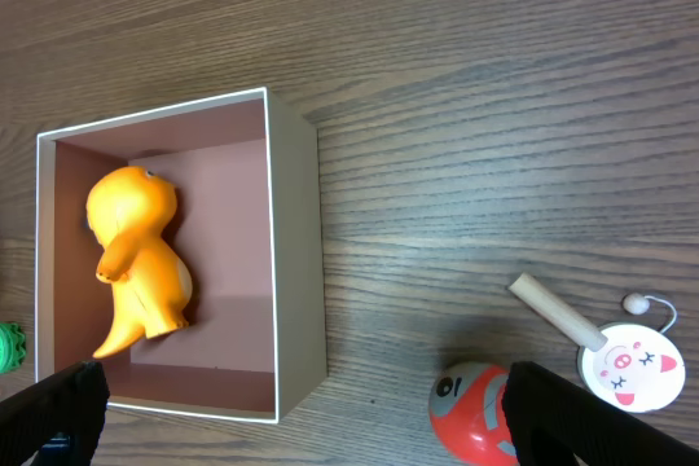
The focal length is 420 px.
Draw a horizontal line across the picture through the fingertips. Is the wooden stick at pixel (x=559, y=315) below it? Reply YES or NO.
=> NO.
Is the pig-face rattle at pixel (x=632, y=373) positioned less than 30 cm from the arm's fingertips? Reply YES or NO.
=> YES.
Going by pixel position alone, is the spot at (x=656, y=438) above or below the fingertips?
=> In the picture, the spot at (x=656, y=438) is below the fingertips.
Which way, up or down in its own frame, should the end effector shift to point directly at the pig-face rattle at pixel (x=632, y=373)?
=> It's down.
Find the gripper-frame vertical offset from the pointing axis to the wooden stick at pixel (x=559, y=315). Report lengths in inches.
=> Move the gripper 3.0 in down.
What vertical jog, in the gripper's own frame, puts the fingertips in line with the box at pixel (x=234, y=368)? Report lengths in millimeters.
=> Shift 171 mm down.
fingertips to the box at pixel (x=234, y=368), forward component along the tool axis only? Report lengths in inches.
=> Around 7.5 in to go.
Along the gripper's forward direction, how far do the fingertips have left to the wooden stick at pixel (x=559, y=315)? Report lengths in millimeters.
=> About 135 mm along the axis.
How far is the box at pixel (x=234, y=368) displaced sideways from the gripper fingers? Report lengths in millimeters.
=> My estimate is 53 mm left.
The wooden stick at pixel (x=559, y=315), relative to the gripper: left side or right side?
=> Confirmed: right.
